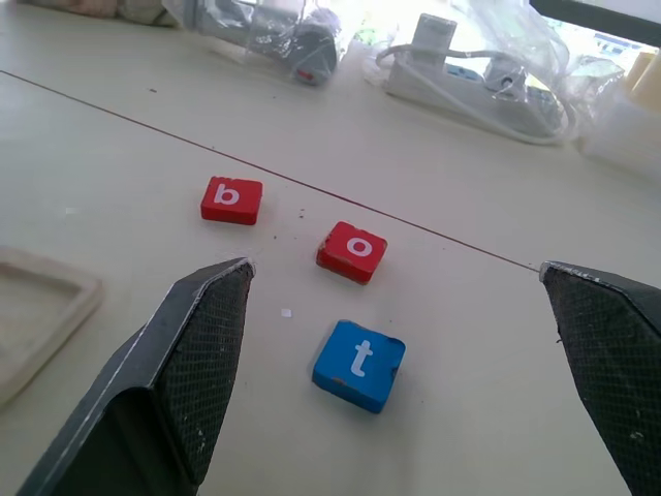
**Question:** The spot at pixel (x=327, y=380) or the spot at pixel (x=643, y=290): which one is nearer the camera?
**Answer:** spot at pixel (x=643, y=290)

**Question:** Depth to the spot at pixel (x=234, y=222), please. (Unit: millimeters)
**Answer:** 221

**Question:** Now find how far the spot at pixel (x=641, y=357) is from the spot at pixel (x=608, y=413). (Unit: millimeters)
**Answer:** 14

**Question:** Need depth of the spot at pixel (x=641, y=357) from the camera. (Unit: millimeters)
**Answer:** 68

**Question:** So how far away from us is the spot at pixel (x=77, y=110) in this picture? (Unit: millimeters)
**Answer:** 276

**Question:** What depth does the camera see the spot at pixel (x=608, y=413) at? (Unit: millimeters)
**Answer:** 74

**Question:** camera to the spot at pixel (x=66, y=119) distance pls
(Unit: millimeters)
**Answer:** 265

